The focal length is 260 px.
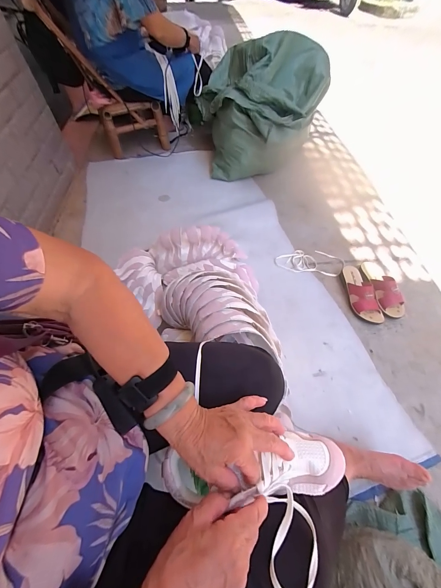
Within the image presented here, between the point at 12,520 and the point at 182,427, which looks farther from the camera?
the point at 182,427

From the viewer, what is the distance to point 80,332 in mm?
272

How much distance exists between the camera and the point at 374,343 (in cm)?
80.8

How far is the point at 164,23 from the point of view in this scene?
35.75 inches

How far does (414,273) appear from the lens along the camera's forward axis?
953 millimetres

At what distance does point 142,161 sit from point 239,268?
0.909 meters

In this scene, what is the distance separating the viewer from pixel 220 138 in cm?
117.2

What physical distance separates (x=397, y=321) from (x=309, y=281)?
1.008ft

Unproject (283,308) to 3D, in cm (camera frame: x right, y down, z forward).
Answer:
(22.0, 4.5, 88.2)

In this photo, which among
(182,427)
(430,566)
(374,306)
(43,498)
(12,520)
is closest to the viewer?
(12,520)

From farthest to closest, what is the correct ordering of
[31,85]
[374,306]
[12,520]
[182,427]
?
[31,85] > [374,306] > [182,427] > [12,520]

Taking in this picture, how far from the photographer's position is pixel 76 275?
0.249 metres

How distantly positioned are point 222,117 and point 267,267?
69.2cm

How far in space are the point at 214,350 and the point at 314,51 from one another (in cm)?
133.6

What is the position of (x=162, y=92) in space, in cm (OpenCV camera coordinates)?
(-24.9, -89.2, 114.4)

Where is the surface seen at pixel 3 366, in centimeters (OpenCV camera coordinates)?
(-16.8, 5.6, 21.5)

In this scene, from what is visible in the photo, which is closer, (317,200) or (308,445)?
(308,445)

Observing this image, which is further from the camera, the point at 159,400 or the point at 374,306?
the point at 374,306

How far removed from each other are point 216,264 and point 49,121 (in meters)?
0.891

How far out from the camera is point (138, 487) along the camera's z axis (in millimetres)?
324

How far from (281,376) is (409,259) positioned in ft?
2.909

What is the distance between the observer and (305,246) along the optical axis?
1024 mm

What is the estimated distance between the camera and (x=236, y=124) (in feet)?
3.478
